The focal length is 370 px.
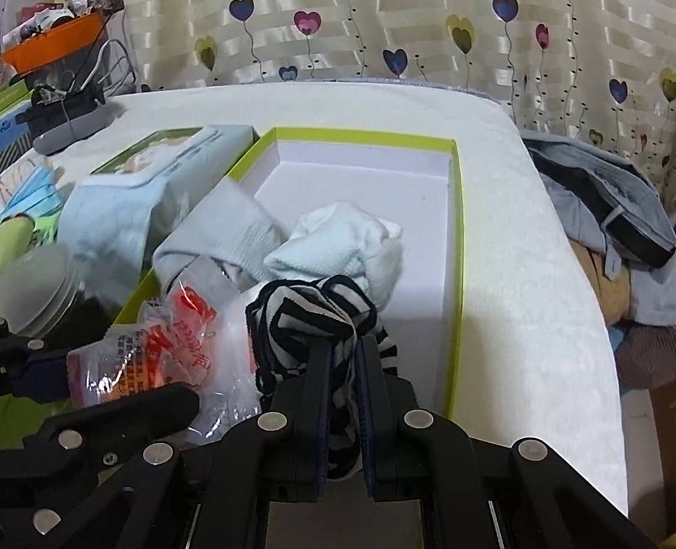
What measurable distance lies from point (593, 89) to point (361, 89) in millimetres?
507

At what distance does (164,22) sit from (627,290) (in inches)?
35.97

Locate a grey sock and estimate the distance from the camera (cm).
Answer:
[216,237], 17.2 cm

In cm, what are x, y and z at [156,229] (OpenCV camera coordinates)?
(-9.8, -2.3, 18.1)

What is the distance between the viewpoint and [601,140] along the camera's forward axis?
596 mm

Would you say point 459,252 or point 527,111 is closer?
point 459,252

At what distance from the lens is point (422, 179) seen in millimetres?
279

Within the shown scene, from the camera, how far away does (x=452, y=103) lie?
39.8 centimetres

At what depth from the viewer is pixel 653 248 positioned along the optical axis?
38.1 cm

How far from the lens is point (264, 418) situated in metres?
0.08

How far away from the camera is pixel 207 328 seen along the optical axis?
0.13m

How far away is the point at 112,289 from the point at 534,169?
1.154ft

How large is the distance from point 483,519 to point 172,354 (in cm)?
10.6

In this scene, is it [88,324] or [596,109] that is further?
[596,109]

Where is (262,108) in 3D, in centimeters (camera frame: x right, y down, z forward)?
(-9.2, -20.1, 41.1)

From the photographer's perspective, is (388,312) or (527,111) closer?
(388,312)

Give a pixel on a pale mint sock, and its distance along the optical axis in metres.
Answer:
[335, 243], 0.161 metres

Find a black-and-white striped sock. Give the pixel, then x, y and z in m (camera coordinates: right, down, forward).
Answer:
(311,315), at (-0.009, 0.014, 0.123)

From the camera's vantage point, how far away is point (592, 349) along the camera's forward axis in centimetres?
16.3

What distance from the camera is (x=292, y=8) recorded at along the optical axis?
1.765 feet
